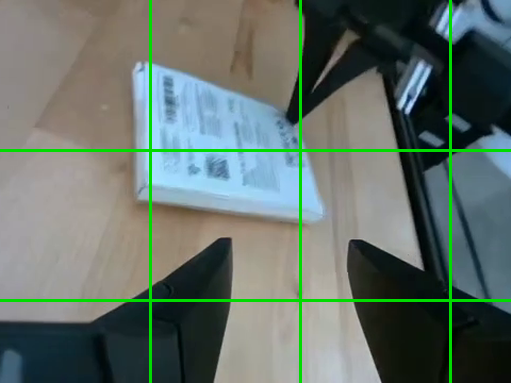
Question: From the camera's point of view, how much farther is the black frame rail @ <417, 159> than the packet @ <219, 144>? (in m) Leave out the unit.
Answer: 0.152

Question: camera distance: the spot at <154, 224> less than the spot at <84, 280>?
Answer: No

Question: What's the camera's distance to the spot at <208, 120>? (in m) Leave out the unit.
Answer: 0.211

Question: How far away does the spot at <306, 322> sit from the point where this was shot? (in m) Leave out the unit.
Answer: 0.195

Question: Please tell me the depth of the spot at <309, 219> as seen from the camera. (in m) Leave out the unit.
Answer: 0.225

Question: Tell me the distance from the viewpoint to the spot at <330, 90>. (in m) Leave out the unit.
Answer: 0.228

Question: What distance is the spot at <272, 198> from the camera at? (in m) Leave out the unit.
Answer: 0.204

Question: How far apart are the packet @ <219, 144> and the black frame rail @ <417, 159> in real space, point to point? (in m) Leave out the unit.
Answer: 0.241

